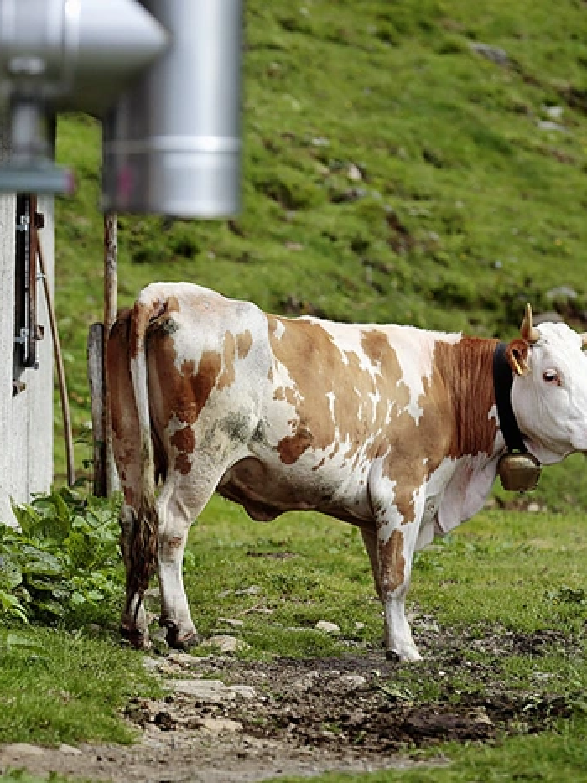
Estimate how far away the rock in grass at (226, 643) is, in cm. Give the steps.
Endpoints: (204, 644), (247, 644)
Real size ~ 24.8 cm
Apparent size = 247 - 204 = 43 px
Focal length ~ 3540 px
Distance = focal length * real size / apparent size = 3540 * 24.8 / 43 = 2041.7 cm
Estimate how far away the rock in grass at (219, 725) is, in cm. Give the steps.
Endpoints: (201, 725), (242, 726)
Real size ~ 19.3 cm
Apparent size = sqrt((242 - 201)**2 + (726 - 725)**2) = 41 px
Distance = focal length * real size / apparent size = 3540 * 19.3 / 41 = 1666.4 cm
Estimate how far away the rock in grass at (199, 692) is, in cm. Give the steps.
Endpoints: (167, 689), (230, 691)
Real size ~ 32.1 cm
Apparent size = sqrt((230 - 167)**2 + (691 - 689)**2) = 63 px
Distance = focal length * real size / apparent size = 3540 * 32.1 / 63 = 1803.7 cm
